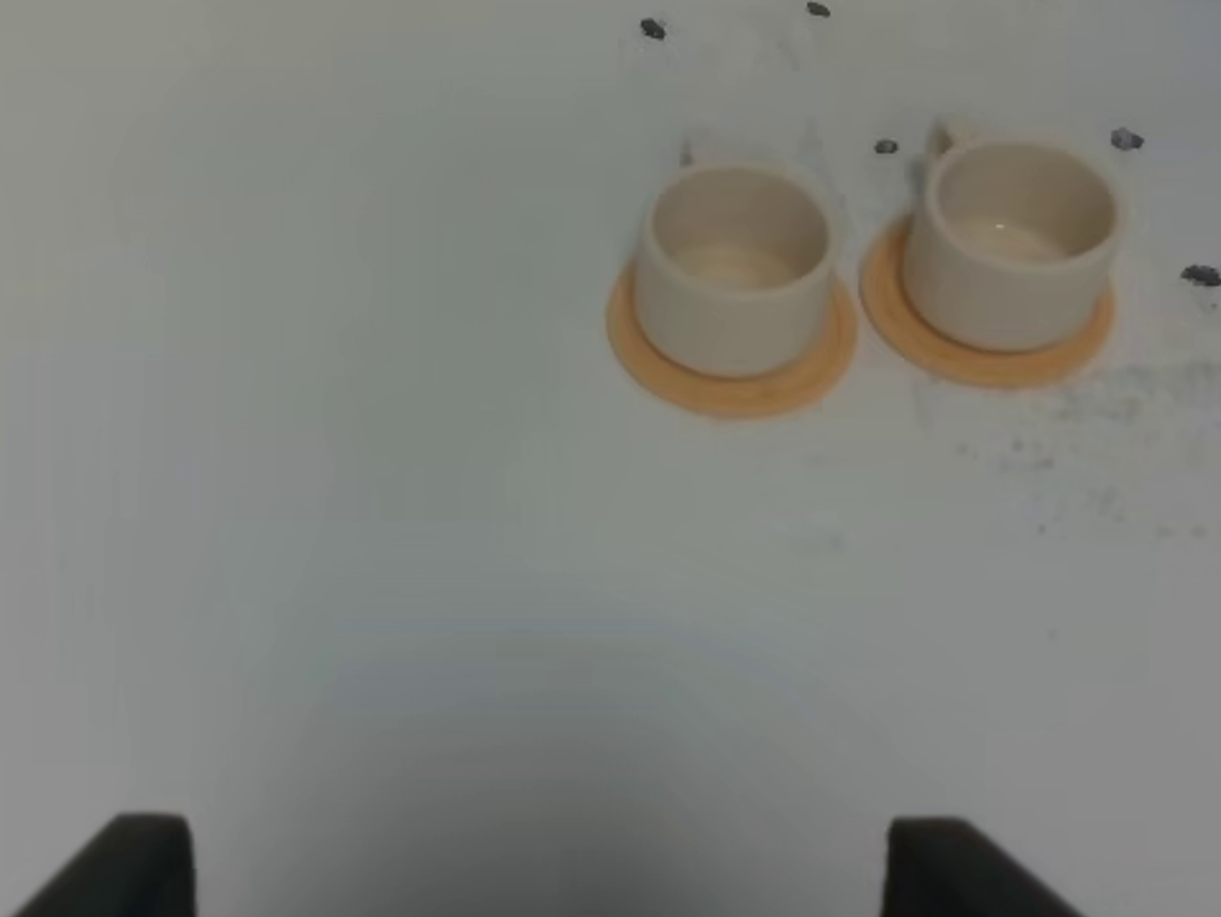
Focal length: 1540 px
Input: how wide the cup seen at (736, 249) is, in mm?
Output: Approx. 53 mm
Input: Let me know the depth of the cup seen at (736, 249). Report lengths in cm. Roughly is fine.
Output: Approx. 46 cm
